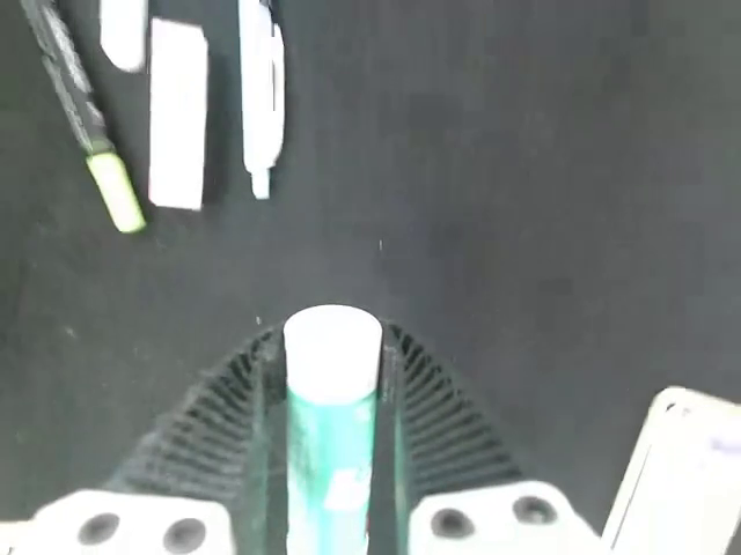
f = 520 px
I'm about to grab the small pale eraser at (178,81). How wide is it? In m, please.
0.018 meters.
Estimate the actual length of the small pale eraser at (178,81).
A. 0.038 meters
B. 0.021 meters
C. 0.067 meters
C
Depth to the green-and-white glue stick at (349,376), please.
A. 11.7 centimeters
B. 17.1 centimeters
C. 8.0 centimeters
A
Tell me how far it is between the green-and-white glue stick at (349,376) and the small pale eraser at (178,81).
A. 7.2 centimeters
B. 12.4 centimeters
B
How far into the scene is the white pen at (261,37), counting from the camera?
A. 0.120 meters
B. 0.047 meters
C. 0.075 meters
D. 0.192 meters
D
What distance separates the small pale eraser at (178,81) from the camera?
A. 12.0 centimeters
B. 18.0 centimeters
B
